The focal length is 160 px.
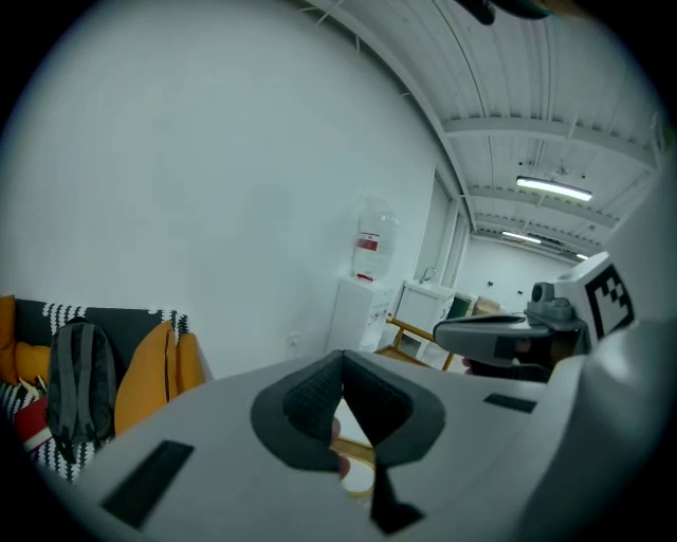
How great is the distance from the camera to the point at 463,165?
6.387 ft

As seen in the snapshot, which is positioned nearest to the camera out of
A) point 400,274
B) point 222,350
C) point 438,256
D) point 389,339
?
point 222,350

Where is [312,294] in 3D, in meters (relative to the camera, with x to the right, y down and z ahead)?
(-0.161, 0.150, 1.006)

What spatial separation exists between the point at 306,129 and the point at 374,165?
1.871 feet

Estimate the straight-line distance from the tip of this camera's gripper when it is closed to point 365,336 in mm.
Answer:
964

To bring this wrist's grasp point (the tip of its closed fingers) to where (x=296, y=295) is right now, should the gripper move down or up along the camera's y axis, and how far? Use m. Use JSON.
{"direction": "down", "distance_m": 0.095}

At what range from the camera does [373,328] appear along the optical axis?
1.03 metres

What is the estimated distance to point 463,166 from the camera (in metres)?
1.97

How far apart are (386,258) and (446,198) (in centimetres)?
277.0

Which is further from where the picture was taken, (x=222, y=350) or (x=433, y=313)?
(x=433, y=313)

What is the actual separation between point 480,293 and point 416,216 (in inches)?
181.60

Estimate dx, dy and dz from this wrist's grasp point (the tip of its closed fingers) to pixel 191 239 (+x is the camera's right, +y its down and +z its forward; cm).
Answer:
(-63.3, -18.9, 42.7)

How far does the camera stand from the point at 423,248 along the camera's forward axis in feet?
7.13

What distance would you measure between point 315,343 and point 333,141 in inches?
53.78

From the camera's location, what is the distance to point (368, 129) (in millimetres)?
917

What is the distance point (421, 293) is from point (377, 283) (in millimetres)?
924

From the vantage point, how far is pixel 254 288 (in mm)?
771

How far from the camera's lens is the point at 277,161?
0.67 meters

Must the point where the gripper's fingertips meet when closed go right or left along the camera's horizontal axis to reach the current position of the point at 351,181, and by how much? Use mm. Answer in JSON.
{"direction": "right", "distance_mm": 83}

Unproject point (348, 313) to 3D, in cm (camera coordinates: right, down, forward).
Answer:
(7.1, 28.1, 103.0)

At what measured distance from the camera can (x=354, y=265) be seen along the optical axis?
1082mm

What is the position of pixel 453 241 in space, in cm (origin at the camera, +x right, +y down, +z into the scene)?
(282.6, -72.4, 337.6)

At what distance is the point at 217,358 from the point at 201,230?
0.68m

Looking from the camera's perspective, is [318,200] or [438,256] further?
[438,256]

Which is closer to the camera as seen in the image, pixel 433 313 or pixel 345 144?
pixel 345 144

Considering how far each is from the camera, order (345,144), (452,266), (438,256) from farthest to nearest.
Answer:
(452,266) > (438,256) > (345,144)

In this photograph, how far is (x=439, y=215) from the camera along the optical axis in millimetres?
2432
